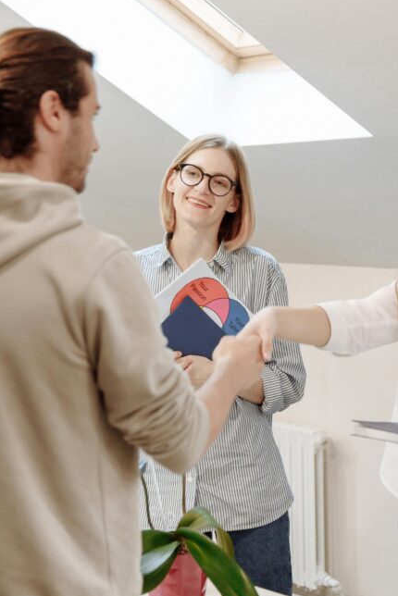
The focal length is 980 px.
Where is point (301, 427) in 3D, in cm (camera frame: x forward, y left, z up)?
(390, -41, -51)

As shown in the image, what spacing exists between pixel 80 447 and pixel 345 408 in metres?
2.84

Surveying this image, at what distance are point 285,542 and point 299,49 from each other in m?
1.23

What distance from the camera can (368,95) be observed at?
2.57 m

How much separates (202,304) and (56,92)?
97 cm

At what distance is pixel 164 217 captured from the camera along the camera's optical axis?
2.33 m

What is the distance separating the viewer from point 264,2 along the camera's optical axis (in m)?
2.40

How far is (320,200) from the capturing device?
3.25 m

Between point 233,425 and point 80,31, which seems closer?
point 233,425

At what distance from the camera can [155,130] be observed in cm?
316

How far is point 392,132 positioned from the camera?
8.80 ft

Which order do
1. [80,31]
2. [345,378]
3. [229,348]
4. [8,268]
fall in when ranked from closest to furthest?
[8,268], [229,348], [80,31], [345,378]

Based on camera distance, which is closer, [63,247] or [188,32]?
[63,247]

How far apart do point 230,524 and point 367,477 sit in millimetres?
1758

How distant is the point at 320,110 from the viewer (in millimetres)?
2941

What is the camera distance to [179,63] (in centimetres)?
317

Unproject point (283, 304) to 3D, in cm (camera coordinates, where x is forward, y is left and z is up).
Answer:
(231, -20, -1)

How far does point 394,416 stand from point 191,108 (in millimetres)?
1519

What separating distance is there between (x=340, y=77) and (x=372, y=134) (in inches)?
9.9

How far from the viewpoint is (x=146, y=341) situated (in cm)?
109

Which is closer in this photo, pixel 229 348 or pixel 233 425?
pixel 229 348

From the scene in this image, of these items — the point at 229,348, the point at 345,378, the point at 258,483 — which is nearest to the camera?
the point at 229,348

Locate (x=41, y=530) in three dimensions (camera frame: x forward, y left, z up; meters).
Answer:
(1.06, 0.17, -0.25)
